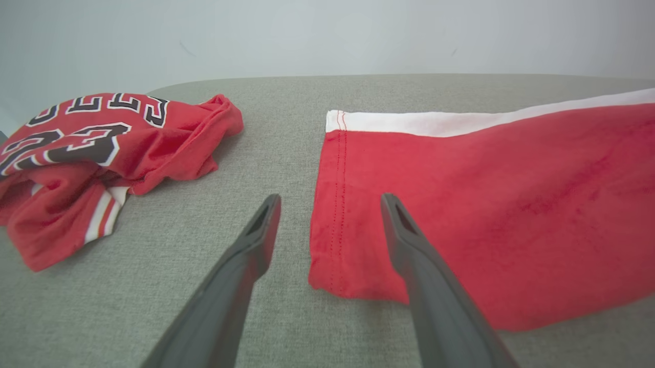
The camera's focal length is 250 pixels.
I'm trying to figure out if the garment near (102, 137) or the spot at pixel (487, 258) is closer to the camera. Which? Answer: spot at pixel (487, 258)
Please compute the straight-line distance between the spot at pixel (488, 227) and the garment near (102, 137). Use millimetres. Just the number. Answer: 279
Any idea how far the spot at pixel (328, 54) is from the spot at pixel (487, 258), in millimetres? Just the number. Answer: 528
